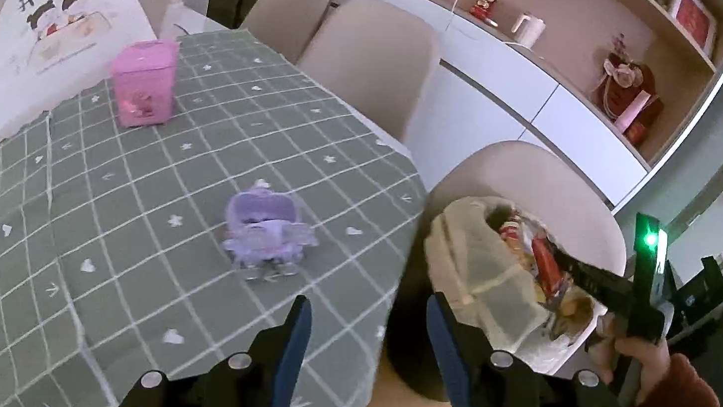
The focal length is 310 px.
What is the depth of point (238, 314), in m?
0.218
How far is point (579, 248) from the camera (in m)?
0.410
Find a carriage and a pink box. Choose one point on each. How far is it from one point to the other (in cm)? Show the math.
Carriage: pixel (267, 230), depth ≈ 22.1 cm
Pink box: pixel (144, 83), depth ≈ 24.0 cm
Gap across the image ≈ 23.3 cm
Depth gap = 24.0 - 22.1 = 1.9 cm
Straight-line distance = sqrt(gap across the image^2 + depth gap^2) = sqrt(23.3^2 + 1.9^2) = 23.4 cm
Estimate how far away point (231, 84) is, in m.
0.398
